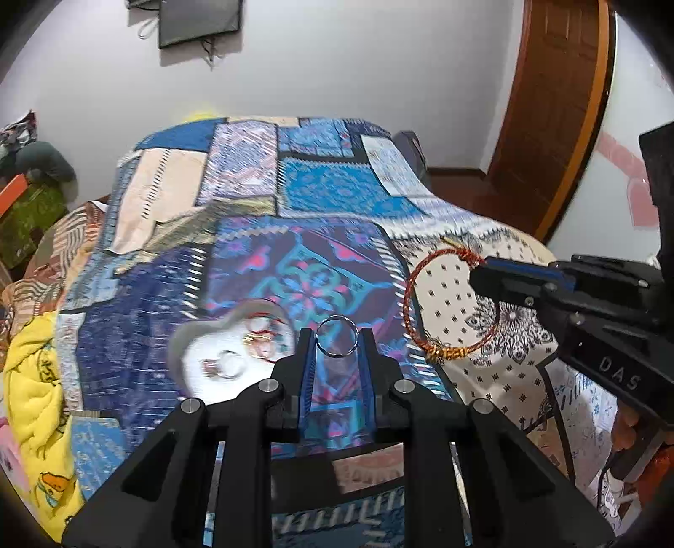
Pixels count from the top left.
Input: Going by depth from the camera, is the spot at (490, 203) the nearer one relative to the spot at (436, 110)? Return a boolean.
Output: false
Input: Point to the open heart-shaped jewelry box.
Output: (186, 350)
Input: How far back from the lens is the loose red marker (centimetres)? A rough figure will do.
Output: not found
